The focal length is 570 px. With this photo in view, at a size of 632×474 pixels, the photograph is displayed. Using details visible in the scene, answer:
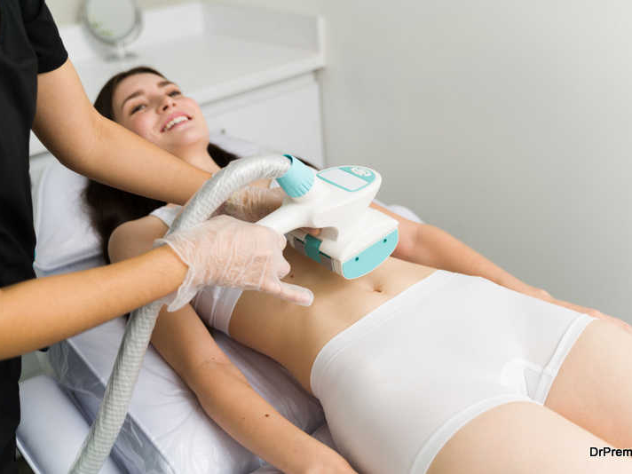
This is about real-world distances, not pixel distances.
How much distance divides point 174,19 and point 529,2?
1.71m

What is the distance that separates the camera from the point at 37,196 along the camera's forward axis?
1.72 metres

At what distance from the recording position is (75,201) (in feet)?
5.59

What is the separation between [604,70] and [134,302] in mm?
1418

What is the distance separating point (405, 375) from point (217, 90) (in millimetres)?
1481

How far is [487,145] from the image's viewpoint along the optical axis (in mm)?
1890

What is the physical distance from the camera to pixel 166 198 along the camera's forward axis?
108cm

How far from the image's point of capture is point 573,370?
3.28ft

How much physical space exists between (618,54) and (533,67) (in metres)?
0.24

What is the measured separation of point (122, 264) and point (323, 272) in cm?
56

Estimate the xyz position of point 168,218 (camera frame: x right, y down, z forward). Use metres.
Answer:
(-0.35, -0.04, 1.34)

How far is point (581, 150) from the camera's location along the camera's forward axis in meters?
1.66

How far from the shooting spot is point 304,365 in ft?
3.67

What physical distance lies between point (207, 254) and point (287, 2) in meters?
1.91

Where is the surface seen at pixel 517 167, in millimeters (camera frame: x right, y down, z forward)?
(651, -225, 1831)

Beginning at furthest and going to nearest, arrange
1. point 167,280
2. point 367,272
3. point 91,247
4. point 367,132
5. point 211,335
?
point 367,132 → point 91,247 → point 211,335 → point 367,272 → point 167,280

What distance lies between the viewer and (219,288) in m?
1.31

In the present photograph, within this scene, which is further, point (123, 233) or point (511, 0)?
point (511, 0)

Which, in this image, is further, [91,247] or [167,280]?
[91,247]

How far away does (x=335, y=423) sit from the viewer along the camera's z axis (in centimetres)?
103

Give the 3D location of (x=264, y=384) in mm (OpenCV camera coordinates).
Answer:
(-114, 332, 1283)

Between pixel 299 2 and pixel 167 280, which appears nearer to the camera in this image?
pixel 167 280

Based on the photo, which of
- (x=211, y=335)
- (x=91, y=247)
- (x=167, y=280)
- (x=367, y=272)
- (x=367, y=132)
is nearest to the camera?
(x=167, y=280)
